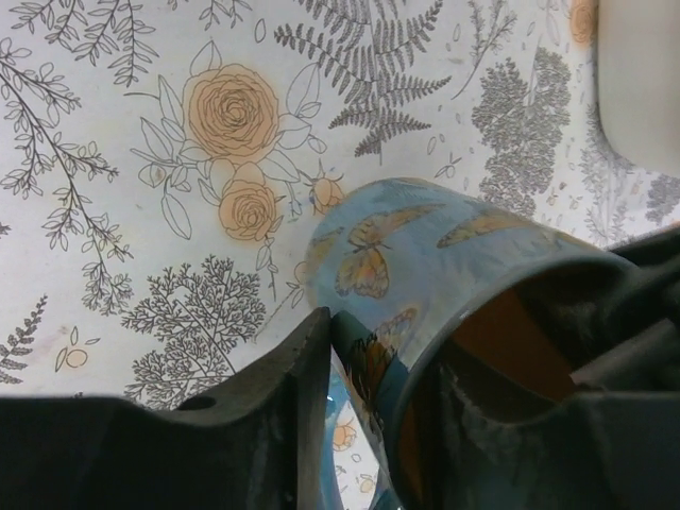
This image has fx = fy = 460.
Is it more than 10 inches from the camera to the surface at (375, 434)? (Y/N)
N
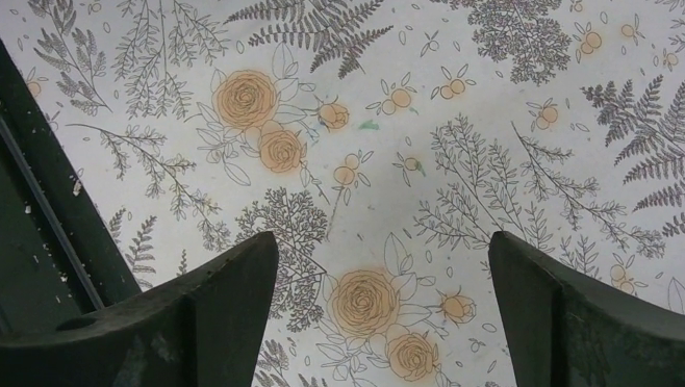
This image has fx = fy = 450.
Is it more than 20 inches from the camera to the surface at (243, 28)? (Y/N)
N
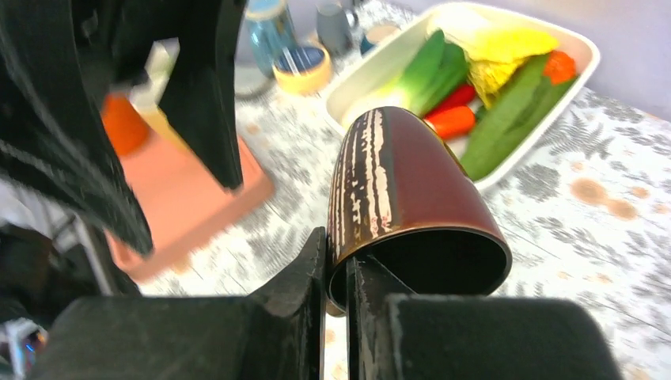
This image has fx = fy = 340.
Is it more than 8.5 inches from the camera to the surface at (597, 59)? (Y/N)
Y
